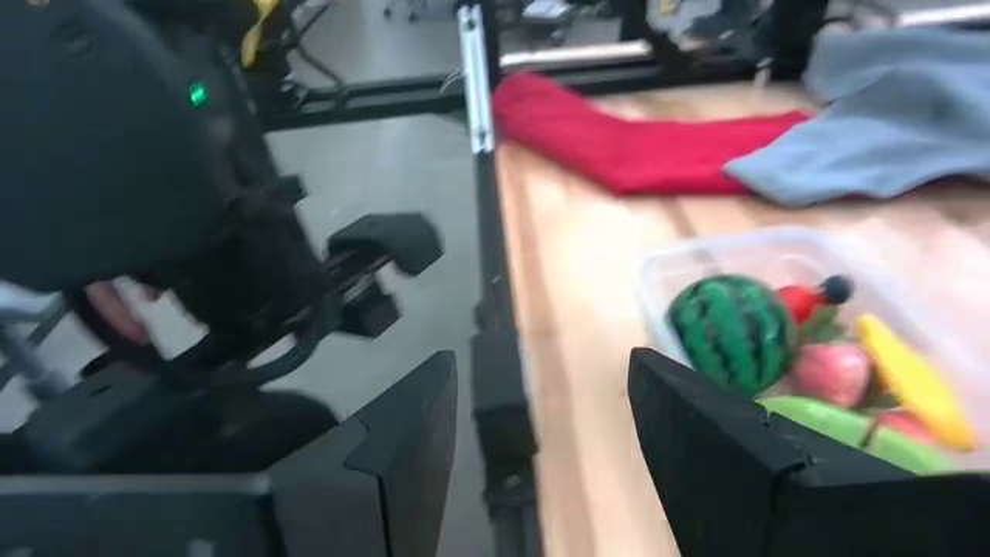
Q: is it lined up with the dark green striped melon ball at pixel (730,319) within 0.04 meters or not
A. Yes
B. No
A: B
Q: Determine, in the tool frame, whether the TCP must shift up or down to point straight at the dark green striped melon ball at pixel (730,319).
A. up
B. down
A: B
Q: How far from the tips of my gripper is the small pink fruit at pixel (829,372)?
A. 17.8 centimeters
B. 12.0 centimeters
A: A
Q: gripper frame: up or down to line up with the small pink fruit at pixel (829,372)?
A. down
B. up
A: A
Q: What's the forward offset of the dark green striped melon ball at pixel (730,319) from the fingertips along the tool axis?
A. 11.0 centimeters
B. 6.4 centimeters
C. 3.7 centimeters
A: A
